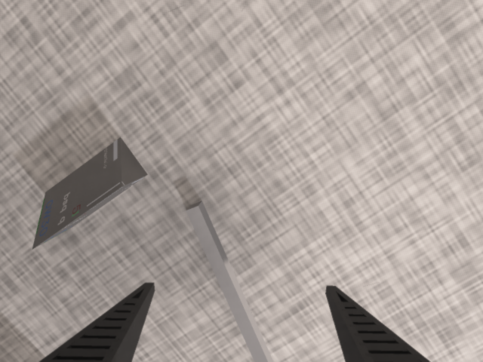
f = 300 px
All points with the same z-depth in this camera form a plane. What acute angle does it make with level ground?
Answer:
12°.
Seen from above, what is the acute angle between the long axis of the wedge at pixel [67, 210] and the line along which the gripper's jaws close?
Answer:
35°.
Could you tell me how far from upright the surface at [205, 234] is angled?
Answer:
89°.
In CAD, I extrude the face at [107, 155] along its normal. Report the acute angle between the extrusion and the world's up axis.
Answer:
52°.
